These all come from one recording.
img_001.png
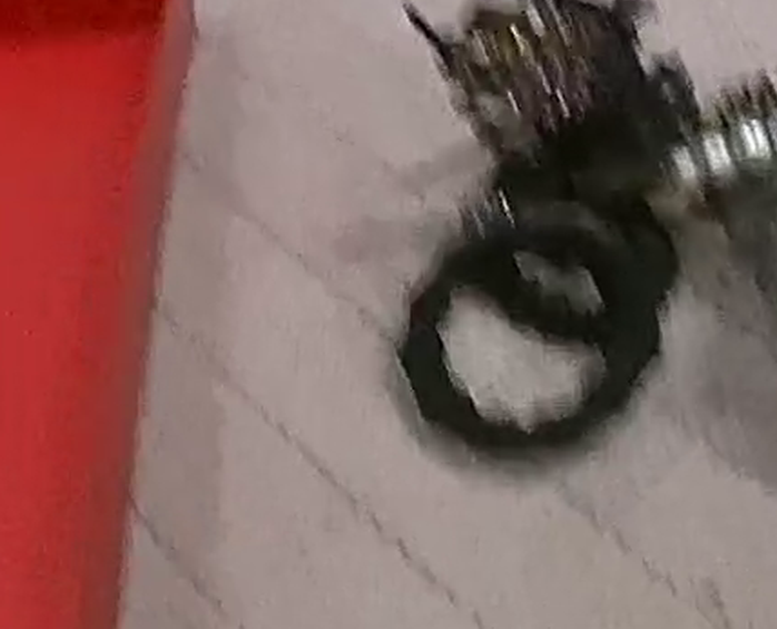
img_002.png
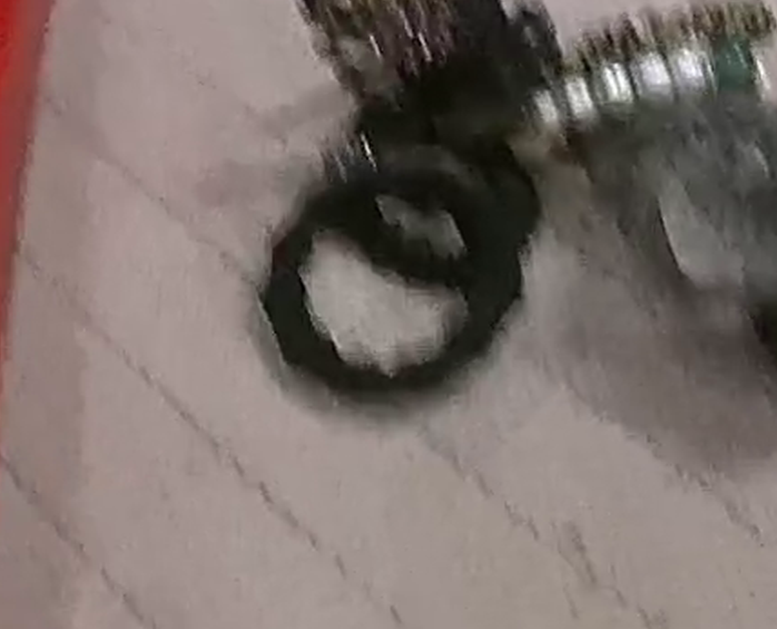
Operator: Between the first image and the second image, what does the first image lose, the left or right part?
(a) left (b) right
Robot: b
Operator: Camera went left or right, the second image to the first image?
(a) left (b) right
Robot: a
